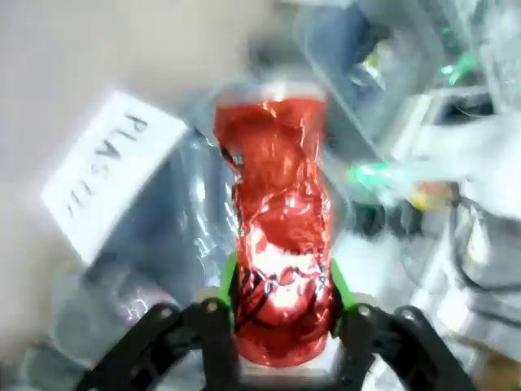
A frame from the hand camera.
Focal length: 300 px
Question: Please report the distance between the lens and the red can. In millimetres, please.
Answer: 121 millimetres

Question: In the real world, how wide is the red can in millimetres?
Answer: 39 millimetres

